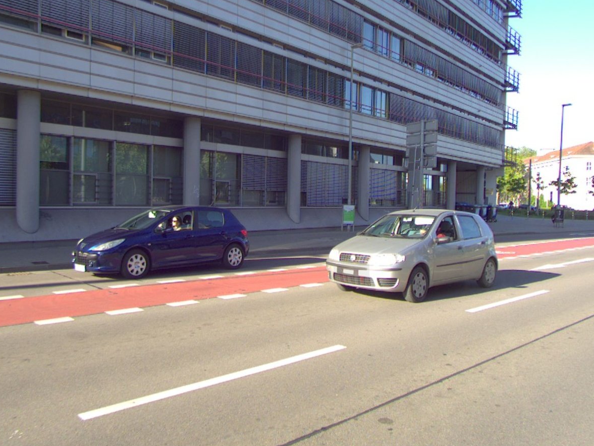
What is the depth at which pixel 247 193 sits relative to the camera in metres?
21.5

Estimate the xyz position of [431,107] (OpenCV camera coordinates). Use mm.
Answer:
(8359, -6961, 32100)

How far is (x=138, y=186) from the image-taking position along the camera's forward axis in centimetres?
1722

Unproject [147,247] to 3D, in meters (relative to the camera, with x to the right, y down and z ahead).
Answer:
(-3.16, 0.51, 10.32)

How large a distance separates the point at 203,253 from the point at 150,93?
705 centimetres

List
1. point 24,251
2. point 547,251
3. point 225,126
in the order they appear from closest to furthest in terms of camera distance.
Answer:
point 24,251, point 547,251, point 225,126

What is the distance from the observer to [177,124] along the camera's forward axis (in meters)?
18.3

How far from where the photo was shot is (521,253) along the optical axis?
16.9 meters

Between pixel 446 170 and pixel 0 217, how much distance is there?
3046 centimetres

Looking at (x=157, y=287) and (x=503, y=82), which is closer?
(x=157, y=287)

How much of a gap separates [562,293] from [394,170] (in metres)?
22.2

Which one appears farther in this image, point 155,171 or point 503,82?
point 503,82

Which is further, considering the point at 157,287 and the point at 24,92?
the point at 24,92

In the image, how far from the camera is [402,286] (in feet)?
26.4

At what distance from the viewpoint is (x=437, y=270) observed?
864cm

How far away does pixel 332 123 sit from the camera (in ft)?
77.7

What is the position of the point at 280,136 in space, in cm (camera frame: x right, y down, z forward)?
(-76, -383, 2287)

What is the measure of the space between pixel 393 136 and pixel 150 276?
20602 millimetres

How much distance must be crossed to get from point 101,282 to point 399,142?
22485 millimetres

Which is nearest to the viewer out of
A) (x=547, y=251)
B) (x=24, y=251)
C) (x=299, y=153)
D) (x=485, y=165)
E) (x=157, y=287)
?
(x=157, y=287)

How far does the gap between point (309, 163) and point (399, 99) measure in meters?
7.83

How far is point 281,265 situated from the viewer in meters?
12.6

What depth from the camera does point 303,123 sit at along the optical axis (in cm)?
2189
